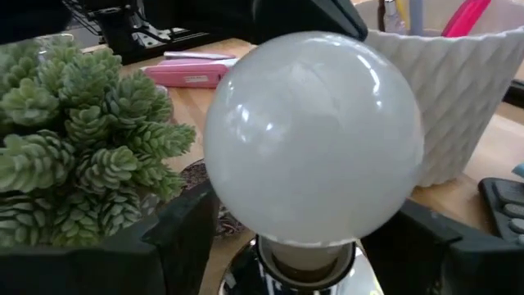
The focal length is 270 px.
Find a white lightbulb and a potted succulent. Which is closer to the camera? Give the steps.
White lightbulb: pixel (313, 138), depth ~ 5.5 cm
Potted succulent: pixel (90, 134), depth ~ 12.6 cm
Comparison: 5.5 < 12.6
Answer: white lightbulb
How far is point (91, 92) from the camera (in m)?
0.131
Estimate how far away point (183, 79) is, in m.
0.383
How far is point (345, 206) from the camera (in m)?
0.058
